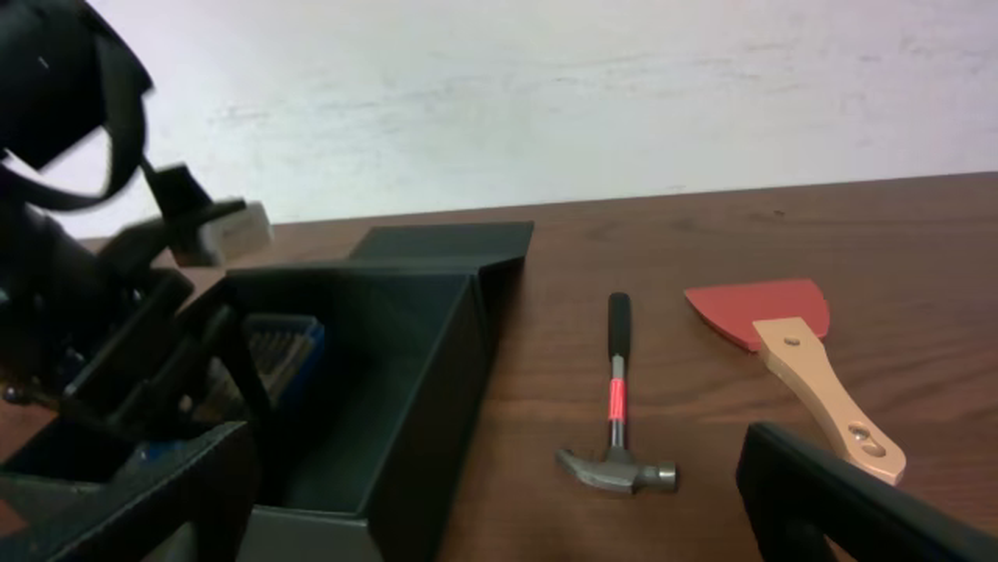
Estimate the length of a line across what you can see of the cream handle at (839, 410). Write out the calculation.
True span ≈ 12.6 cm
Edges: (767, 320), (896, 481)
Apparent span = √((896 - 767)² + (481 - 320)²) = 206 px
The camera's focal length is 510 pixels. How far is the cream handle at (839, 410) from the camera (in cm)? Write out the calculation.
Depth = focal length · true span / apparent span = 510 · 12.6 / 206 = 31.2 cm
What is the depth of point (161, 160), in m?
0.652
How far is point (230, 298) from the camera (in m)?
0.381
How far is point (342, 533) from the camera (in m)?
0.182
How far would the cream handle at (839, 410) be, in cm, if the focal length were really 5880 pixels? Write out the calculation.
Depth = focal length · true span / apparent span = 5880 · 12.6 / 206 = 359.7 cm
